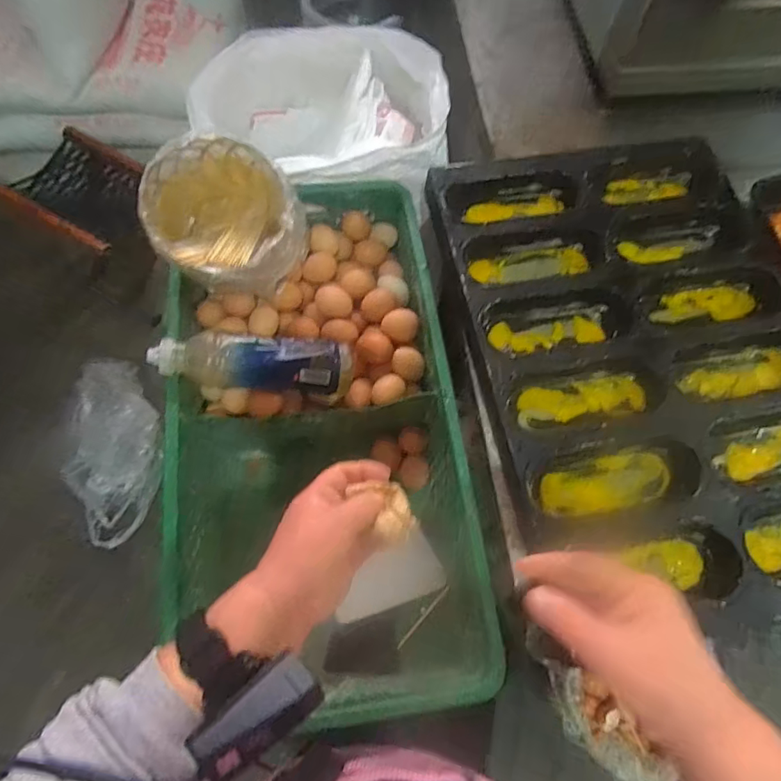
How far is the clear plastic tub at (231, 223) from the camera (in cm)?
64.7
